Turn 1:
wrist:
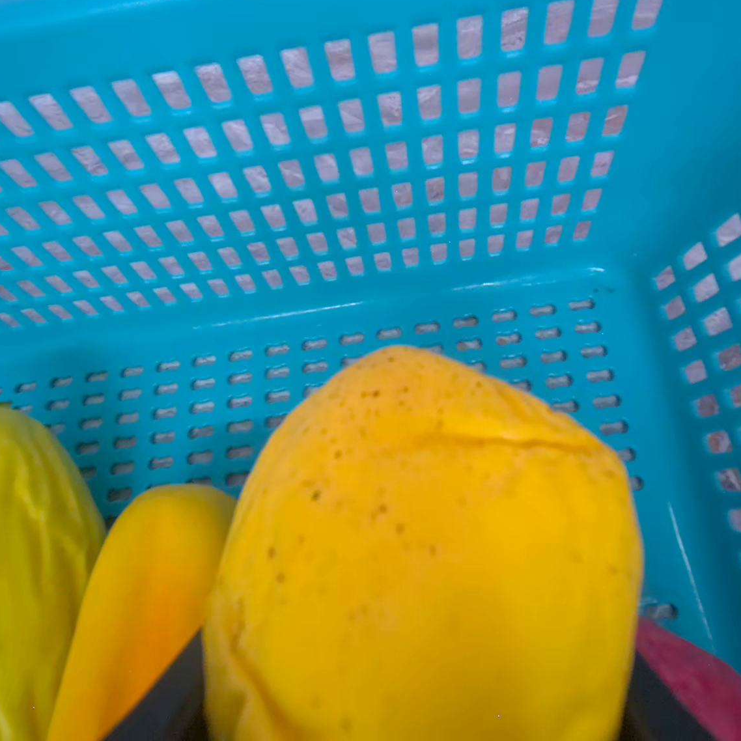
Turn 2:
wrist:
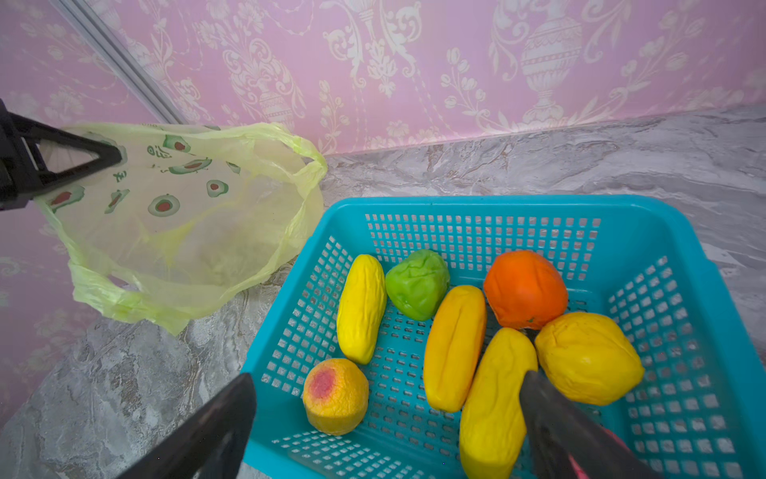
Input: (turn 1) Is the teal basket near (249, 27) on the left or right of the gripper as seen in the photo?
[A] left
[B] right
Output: [A]
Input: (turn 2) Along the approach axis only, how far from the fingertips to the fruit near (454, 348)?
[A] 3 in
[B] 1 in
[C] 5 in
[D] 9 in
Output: [C]
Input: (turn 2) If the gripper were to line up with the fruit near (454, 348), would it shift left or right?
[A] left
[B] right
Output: [B]
